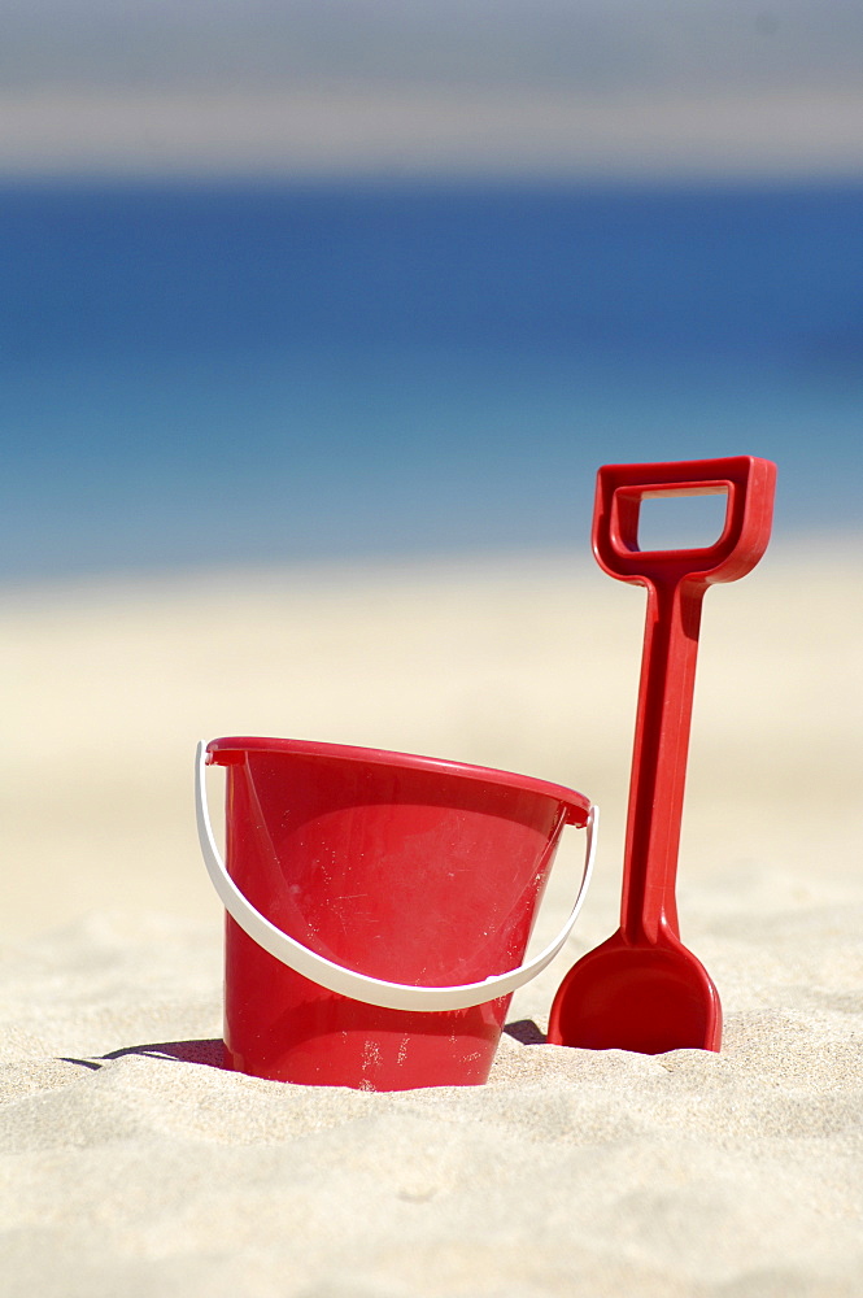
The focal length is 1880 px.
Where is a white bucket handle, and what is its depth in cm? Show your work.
Position in the image: (351, 976)
Opposite edges: (214, 887), (534, 976)
Size in pixels = √((534 - 214)² + (976 - 887)²) = 332 px
True size ≈ 14.0 cm
Distance from the camera = focal length · true size / size in pixels = 1880 · 14.0 / 332 = 79.3 cm
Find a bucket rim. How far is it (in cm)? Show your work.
Position in the image: (404, 761)
Opposite edges: (212, 740), (591, 802)
Size in pixels = √((591 - 212)² + (802 - 740)²) = 384 px
True size ≈ 16.6 cm
Distance from the camera = focal length · true size / size in pixels = 1880 · 16.6 / 384 = 81.3 cm
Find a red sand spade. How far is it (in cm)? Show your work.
Position in the image: (646, 933)
Opposite edges: (631, 1048), (693, 461)
Size in pixels = √((693 - 631)² + (1048 - 461)²) = 590 px
True size ≈ 27.6 cm
Distance from the camera = focal length · true size / size in pixels = 1880 · 27.6 / 590 = 87.9 cm
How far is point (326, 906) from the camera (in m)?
0.804
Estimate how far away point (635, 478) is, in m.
0.910
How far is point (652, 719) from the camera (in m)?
0.880
